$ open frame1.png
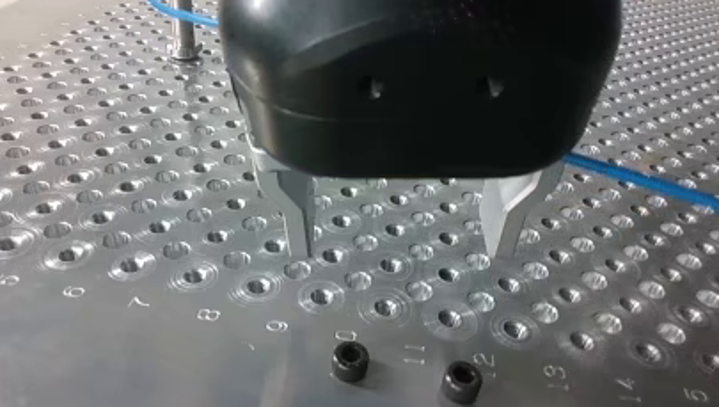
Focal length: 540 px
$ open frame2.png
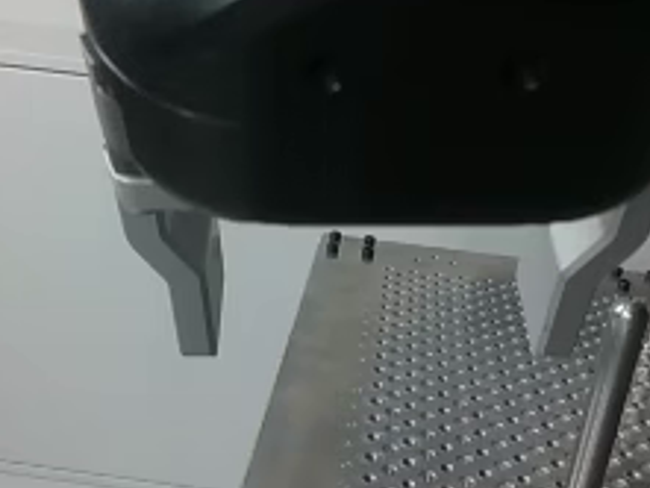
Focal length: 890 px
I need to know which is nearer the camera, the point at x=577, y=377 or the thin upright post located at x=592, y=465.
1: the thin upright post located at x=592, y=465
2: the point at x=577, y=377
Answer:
1
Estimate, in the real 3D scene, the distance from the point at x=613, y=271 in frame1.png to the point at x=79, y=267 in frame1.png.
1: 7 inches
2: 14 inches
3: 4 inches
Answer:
1
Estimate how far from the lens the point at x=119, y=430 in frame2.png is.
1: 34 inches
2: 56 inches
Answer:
2
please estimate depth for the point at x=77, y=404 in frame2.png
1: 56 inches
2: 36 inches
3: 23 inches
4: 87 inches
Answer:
1
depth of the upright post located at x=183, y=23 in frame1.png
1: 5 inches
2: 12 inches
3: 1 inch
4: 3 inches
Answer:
2
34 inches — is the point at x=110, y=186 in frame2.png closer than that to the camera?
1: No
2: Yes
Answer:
1
